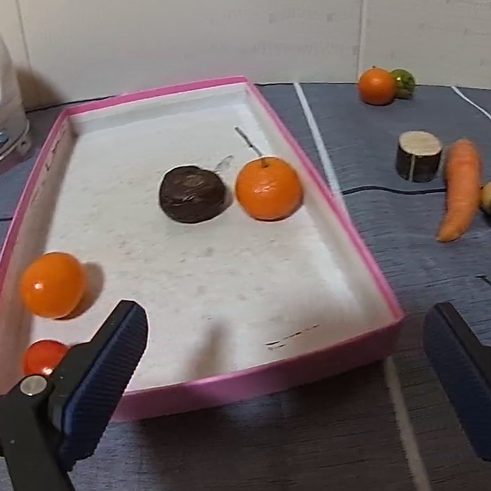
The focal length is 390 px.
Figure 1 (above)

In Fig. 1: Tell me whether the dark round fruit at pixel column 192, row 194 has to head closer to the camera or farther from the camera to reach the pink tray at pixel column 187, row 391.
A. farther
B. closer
B

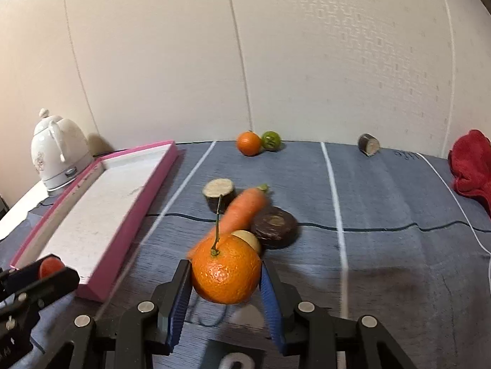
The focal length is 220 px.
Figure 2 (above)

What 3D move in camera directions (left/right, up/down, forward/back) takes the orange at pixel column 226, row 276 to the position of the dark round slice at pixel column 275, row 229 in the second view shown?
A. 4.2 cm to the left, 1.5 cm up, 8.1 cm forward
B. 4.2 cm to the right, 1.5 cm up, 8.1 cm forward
B

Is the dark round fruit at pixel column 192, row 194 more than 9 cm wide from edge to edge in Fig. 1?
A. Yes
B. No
B

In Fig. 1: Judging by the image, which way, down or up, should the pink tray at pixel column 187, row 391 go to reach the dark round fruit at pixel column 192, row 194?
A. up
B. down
A

